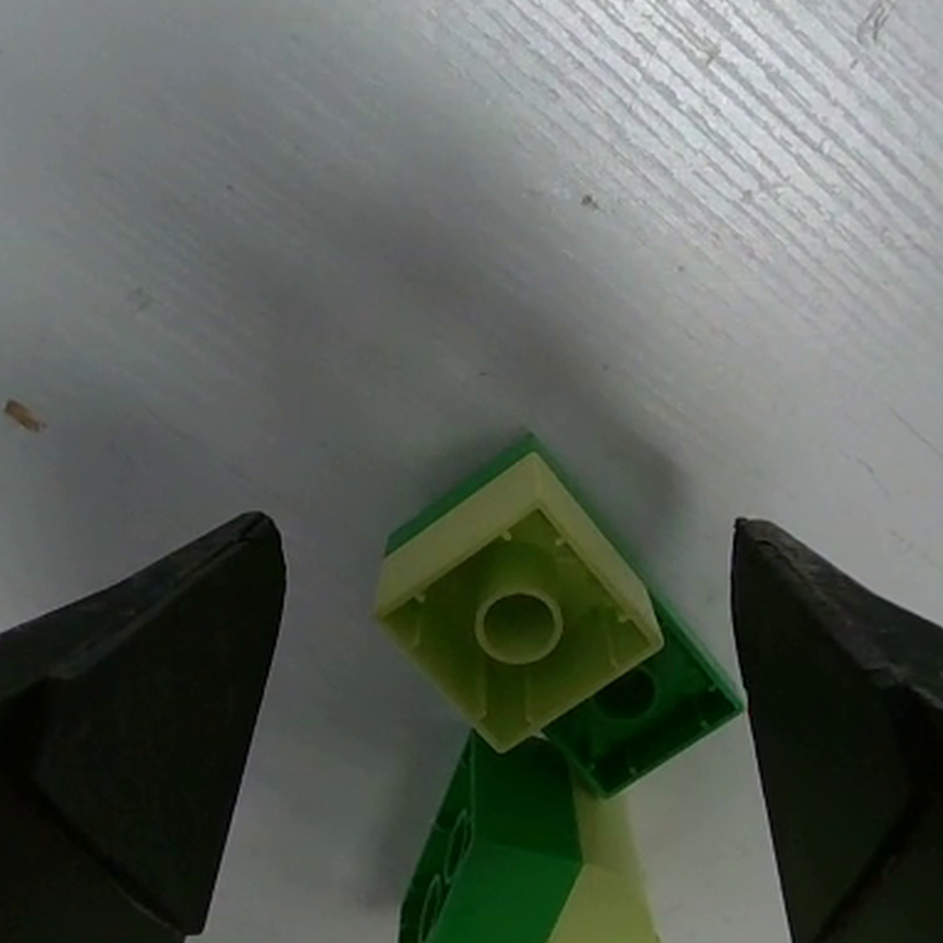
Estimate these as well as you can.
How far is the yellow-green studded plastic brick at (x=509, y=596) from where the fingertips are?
0.9 cm
